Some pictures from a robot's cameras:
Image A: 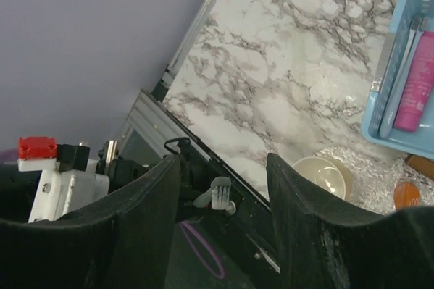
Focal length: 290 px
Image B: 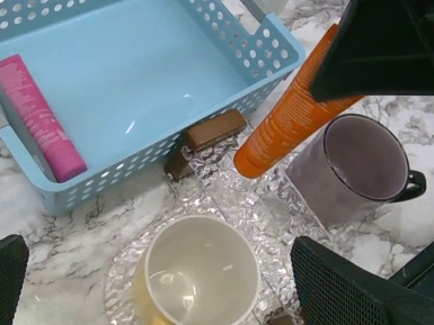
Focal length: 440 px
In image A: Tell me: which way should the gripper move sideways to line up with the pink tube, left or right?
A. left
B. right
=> B.
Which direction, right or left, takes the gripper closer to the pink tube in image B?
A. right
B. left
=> B.
